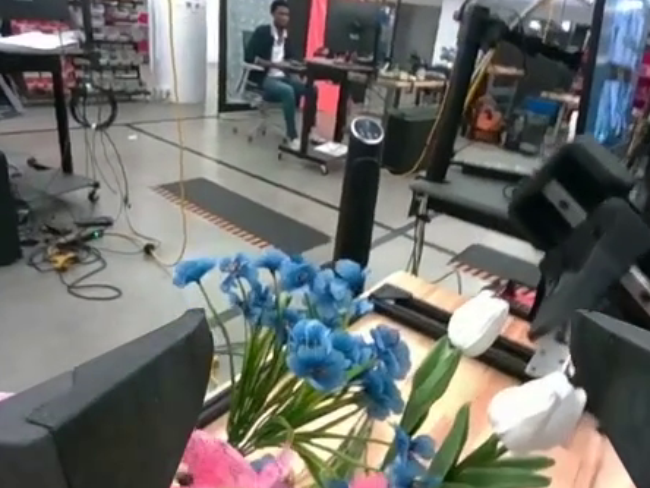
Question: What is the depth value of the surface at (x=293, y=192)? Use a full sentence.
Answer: The distance from the camera to the surface at (x=293, y=192) is 385cm.

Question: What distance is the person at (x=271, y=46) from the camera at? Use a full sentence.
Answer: From the viewpoint of this photo, the person at (x=271, y=46) is 453cm away.

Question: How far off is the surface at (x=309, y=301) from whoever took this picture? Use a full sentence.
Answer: Looking through the camera, the surface at (x=309, y=301) is about 35cm away.

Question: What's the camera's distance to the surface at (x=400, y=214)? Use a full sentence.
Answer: Seen from the camera, the surface at (x=400, y=214) lies at a depth of 358cm.

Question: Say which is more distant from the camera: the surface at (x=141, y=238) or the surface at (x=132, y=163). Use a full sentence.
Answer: Between the surface at (x=141, y=238) and the surface at (x=132, y=163), the more distant from the lens is the surface at (x=132, y=163).

